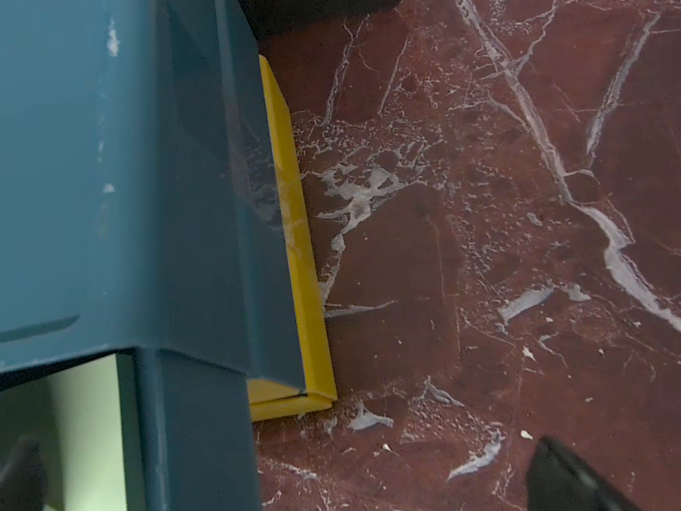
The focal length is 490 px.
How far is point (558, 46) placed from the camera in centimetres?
35.6

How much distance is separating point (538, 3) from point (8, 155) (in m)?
0.374

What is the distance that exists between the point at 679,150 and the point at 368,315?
214 mm

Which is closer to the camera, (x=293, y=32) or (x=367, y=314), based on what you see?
(x=367, y=314)

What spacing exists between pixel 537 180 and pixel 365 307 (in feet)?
0.447

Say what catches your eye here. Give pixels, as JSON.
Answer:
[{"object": "yellow drawer fronts", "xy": [292, 238]}]

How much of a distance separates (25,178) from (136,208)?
38mm

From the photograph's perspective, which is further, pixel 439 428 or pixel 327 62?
pixel 327 62

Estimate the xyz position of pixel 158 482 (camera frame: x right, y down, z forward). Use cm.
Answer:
(-4.4, 4.9, 11.9)

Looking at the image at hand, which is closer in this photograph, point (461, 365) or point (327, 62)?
point (461, 365)

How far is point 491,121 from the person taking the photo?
0.349 metres

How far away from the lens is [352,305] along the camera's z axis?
0.331 m

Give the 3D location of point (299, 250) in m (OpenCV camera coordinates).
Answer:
(-0.027, -0.004, 0.307)

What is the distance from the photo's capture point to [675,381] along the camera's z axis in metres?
0.291

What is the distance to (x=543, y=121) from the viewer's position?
0.342 meters

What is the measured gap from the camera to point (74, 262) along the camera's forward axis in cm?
11.9

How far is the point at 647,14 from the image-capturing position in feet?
1.150

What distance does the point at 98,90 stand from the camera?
0.133 metres
